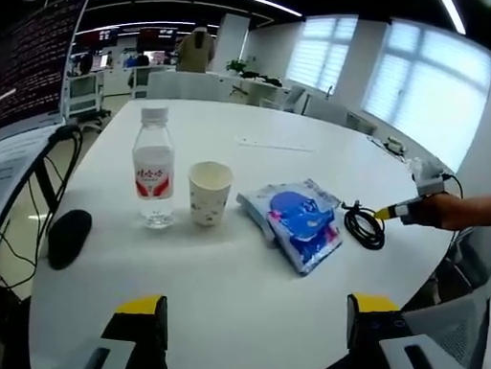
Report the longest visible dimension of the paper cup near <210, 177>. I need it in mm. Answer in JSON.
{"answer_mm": 94}
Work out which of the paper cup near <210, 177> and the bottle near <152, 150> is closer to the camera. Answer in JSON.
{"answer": "bottle"}
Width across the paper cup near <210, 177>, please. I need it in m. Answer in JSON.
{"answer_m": 0.051}
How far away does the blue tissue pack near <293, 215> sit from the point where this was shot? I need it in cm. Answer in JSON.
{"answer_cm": 34.3}
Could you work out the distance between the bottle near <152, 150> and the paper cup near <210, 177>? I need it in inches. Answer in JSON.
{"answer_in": 3.8}
